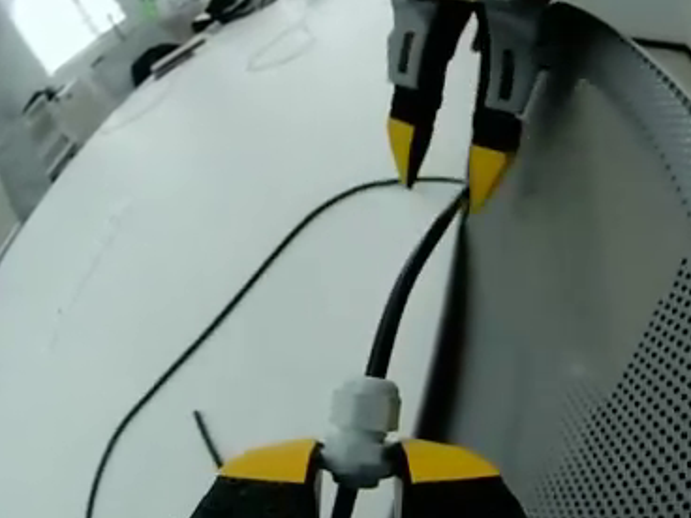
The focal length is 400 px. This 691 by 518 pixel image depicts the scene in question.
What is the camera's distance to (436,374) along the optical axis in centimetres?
30.4

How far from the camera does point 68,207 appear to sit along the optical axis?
2.609 feet

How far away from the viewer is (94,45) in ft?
8.586

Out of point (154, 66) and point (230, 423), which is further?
point (154, 66)

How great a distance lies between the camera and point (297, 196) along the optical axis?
489mm

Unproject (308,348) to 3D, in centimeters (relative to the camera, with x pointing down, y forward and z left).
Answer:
(8.1, 35.5, 3.4)

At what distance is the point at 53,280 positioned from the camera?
61.6 centimetres

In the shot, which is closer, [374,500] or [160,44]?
[374,500]

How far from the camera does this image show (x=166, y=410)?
363 millimetres

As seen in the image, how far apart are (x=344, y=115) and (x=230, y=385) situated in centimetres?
41.6

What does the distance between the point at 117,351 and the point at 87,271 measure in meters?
0.229

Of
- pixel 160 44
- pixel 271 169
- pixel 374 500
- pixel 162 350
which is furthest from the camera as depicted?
pixel 160 44

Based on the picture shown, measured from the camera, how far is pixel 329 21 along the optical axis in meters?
0.904

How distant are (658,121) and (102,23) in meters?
3.735

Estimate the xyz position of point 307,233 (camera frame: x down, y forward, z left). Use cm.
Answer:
(-2.9, 44.4, 4.3)

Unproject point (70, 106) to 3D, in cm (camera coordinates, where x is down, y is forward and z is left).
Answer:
(-123.8, 247.4, 223.2)

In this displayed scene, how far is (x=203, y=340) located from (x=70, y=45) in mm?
3920

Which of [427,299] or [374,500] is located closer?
[374,500]

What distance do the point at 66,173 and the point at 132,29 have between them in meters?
2.343

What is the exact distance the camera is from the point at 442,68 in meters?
0.204

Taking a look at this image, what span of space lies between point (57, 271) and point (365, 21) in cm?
86.6

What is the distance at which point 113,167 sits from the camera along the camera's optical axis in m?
0.807

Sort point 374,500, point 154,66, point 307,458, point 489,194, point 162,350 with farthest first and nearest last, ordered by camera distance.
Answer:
1. point 154,66
2. point 162,350
3. point 374,500
4. point 489,194
5. point 307,458
